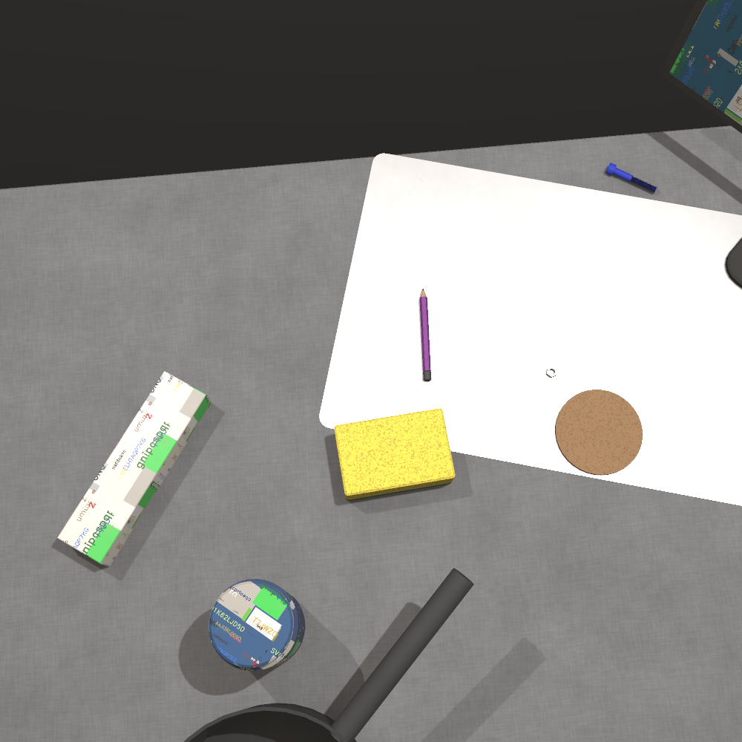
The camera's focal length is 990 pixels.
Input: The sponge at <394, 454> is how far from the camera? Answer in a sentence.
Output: From where the picture was taken, the sponge at <394, 454> is about 38.0 inches away.
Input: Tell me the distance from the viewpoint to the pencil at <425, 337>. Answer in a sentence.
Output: The distance from the camera to the pencil at <425, 337> is 40.6 inches.
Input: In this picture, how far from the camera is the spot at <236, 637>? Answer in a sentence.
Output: The spot at <236, 637> appears at a camera distance of 32.9 inches.
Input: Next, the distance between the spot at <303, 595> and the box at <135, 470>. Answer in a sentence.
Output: A straight line from the spot at <303, 595> to the box at <135, 470> would be 8.1 inches long.
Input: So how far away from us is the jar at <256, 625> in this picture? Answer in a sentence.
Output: From the lens, the jar at <256, 625> is about 33.0 inches away.
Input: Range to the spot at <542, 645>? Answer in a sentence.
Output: Looking through the camera, the spot at <542, 645> is about 37.6 inches away.
